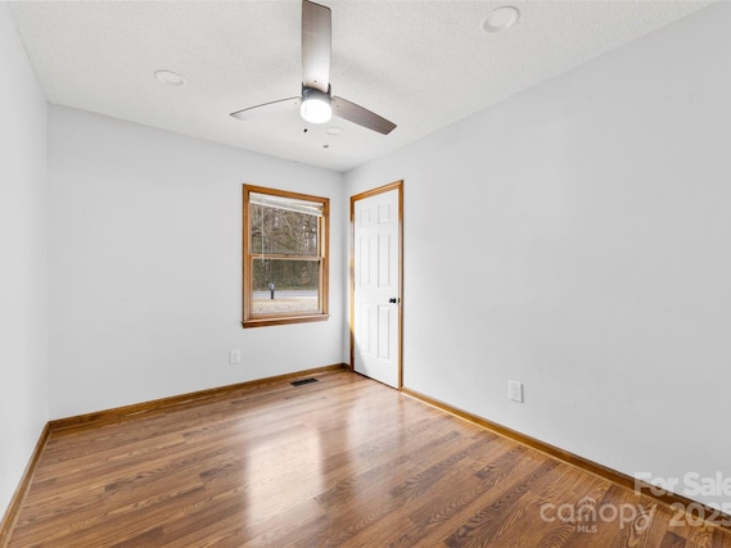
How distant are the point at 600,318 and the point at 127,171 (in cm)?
381

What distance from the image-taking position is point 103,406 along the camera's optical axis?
9.23 feet

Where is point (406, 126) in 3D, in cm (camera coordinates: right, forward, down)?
(37, 309, -134)

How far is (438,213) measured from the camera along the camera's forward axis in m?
3.18

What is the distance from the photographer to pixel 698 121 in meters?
1.79

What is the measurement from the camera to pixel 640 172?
1.98 metres

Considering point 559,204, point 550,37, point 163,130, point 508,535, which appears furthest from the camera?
point 163,130

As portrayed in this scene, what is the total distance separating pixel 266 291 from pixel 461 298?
7.19 feet

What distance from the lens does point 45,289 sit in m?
2.54

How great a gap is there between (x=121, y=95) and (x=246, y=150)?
4.05ft

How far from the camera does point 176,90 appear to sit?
2454 mm

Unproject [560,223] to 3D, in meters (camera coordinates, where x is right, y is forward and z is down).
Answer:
(1.31, 2.33, -0.34)

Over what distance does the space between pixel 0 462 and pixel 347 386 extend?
105 inches

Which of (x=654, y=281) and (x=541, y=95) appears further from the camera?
(x=541, y=95)

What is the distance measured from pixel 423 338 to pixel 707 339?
197 centimetres

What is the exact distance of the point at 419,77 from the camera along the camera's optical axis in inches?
91.9

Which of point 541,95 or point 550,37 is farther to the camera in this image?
point 541,95

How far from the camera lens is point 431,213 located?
324 cm

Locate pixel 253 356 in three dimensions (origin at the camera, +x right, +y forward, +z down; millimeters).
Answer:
(-1220, 3671, 892)

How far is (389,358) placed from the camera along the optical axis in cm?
373

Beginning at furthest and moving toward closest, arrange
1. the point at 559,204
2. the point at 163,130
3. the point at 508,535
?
the point at 163,130 → the point at 559,204 → the point at 508,535

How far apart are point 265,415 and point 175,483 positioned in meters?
0.99

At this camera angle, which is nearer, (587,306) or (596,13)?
(596,13)
